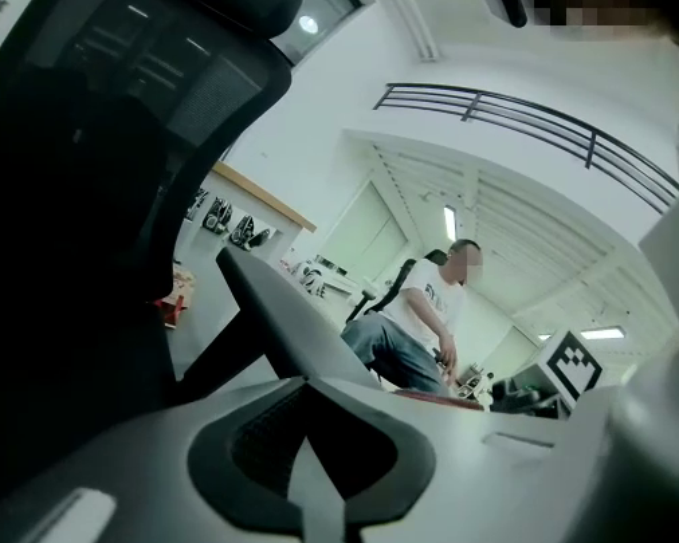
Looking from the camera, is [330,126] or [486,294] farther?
[486,294]

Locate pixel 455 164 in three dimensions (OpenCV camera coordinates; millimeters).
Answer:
(1564, -1409, 2414)

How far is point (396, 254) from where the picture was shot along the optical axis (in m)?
6.58

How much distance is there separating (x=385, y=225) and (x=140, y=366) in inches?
217.18

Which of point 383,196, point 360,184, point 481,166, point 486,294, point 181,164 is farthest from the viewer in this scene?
point 486,294

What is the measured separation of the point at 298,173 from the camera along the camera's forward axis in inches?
112.26

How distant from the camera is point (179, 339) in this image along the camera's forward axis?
0.70 metres

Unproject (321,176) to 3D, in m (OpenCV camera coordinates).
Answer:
(-0.263, -1.554, 3.142)

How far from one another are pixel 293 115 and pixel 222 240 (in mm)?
1918

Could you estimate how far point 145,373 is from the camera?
18.3 centimetres

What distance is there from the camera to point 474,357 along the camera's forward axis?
5033 millimetres

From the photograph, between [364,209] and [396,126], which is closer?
[396,126]

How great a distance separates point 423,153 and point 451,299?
2.46 metres

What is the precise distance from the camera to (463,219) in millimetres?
3506

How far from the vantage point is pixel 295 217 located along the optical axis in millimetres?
543

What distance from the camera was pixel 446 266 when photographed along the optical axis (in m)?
1.17

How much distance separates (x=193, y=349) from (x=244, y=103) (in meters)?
0.92

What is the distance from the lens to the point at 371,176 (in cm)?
384.5

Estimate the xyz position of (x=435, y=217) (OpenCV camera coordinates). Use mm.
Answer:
(2177, -1207, 4430)

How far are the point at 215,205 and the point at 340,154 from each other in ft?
7.09

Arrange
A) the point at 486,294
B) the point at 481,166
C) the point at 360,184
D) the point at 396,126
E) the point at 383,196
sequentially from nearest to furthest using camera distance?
the point at 481,166 < the point at 396,126 < the point at 360,184 < the point at 383,196 < the point at 486,294

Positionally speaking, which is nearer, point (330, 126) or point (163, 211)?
point (163, 211)

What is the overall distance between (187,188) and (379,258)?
5932 mm
